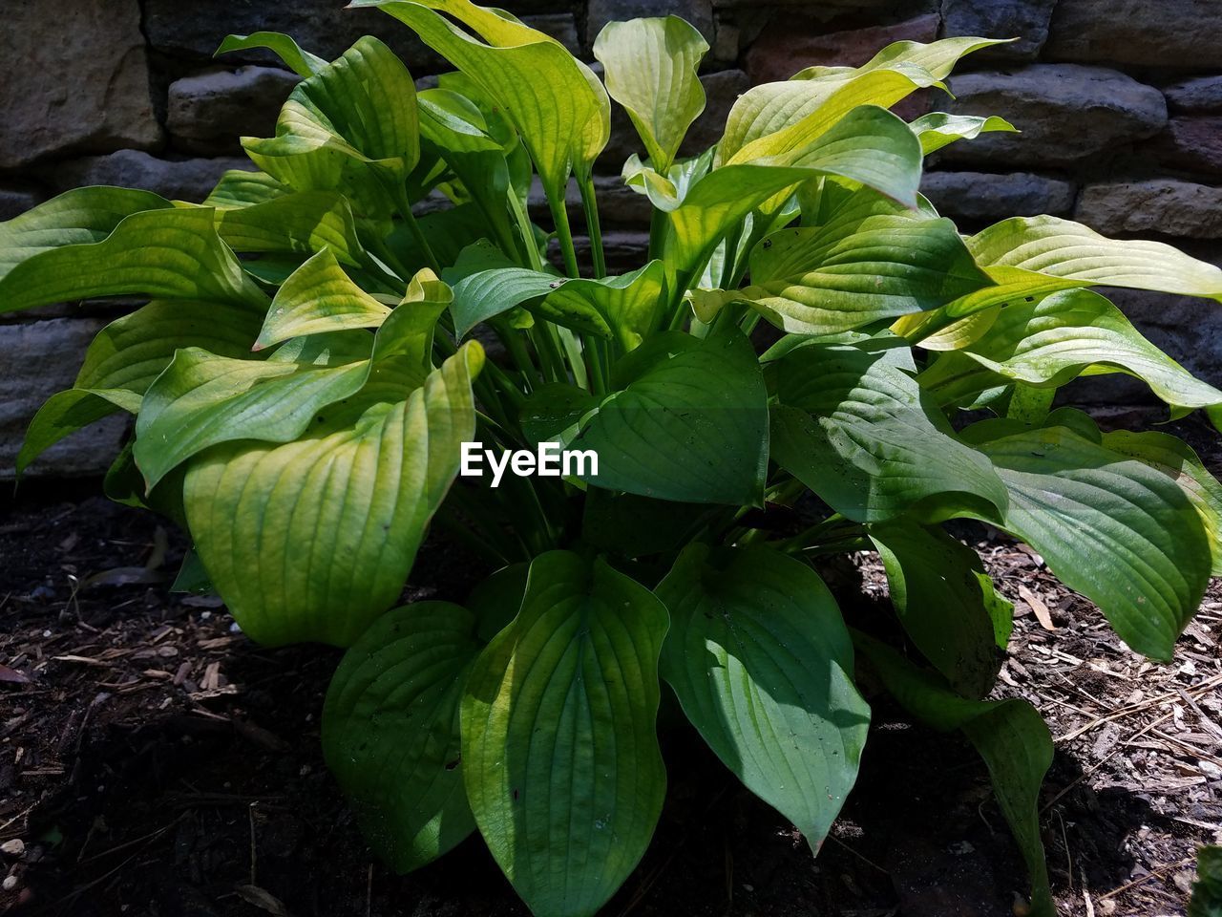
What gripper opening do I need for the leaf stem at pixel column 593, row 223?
1.0 centimetres

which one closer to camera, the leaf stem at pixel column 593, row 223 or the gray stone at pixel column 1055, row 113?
The leaf stem

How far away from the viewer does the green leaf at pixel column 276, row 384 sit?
61.1 centimetres

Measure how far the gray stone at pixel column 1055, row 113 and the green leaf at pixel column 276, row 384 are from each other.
80.7 centimetres

